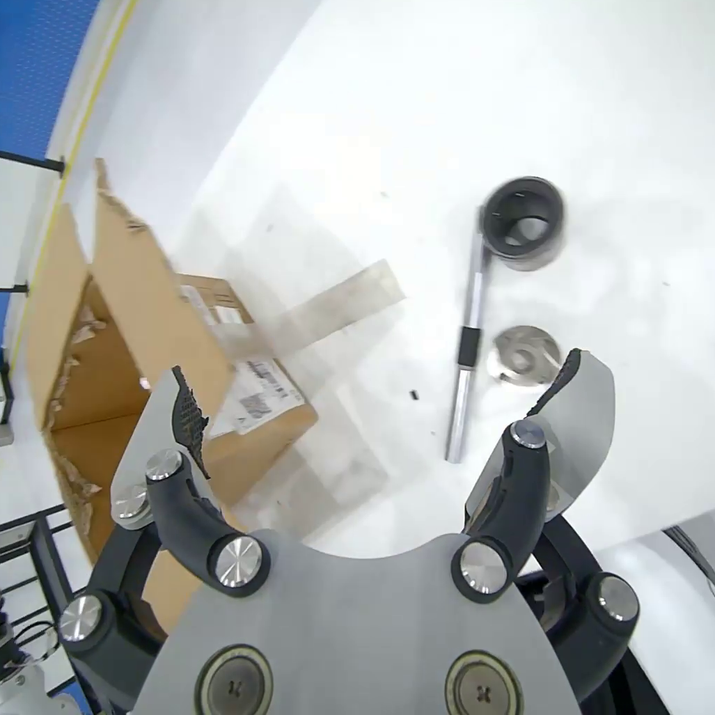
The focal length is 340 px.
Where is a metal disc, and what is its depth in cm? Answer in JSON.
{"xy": [520, 353], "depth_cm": 25.8}
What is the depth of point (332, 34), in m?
0.356
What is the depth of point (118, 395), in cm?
50.1
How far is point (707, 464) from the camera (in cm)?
20.8
